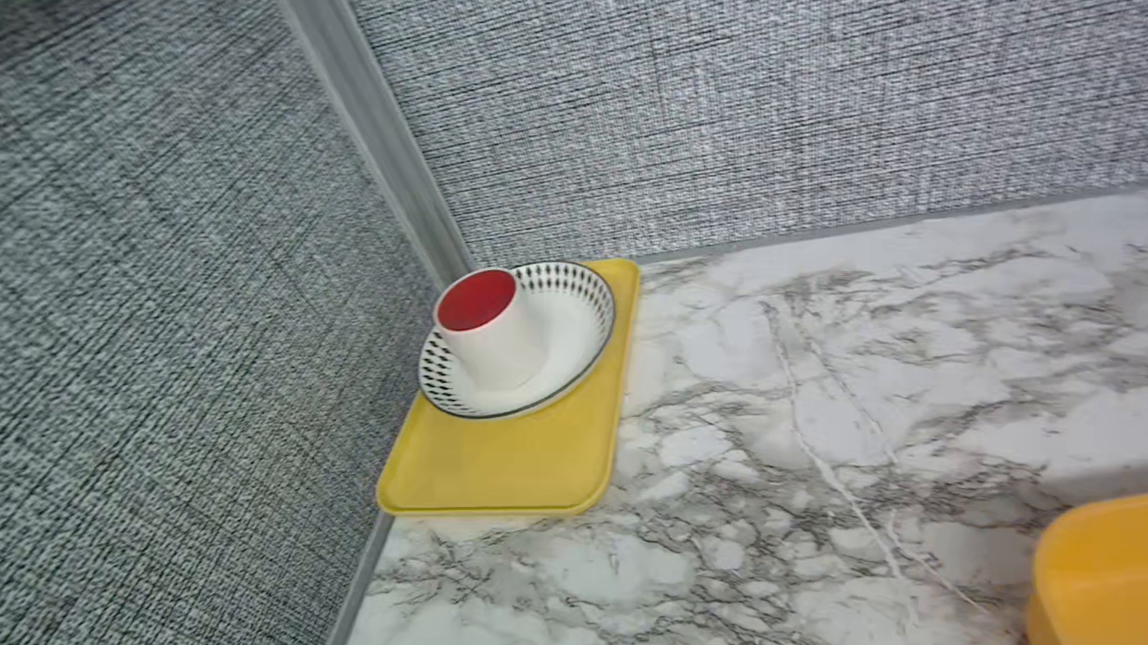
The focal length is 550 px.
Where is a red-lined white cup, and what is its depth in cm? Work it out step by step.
Pixel: (486, 321)
Edge pixels: (460, 278), (526, 381)
Apparent span = √((526 − 460)² + (381 − 278)²) = 122 px
Actual span ≈ 10.7 cm
Depth = focal length × actual span ÷ apparent span = 550 × 10.7 ÷ 122 = 48.2 cm
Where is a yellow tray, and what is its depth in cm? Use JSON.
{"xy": [530, 465], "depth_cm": 47.1}
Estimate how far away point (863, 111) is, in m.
0.520
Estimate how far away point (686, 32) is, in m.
0.498
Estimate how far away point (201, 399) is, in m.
0.397
